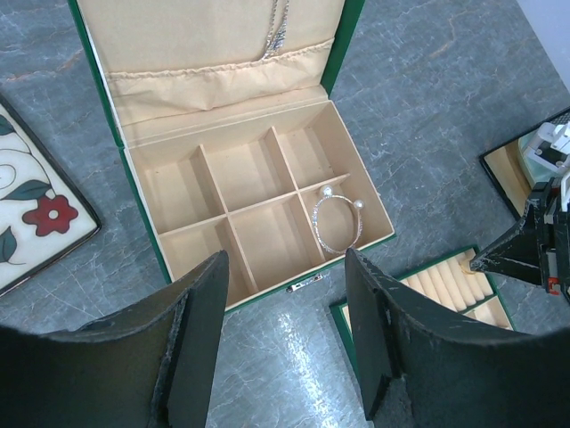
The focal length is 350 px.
[request] left or right of the jaws: the floral tile
Format: JSON
[reply] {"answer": "left"}
[request] Should the jaws be shifted right to match up with the green jewelry box at (232, 135)? Format: JSON
[reply] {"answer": false}
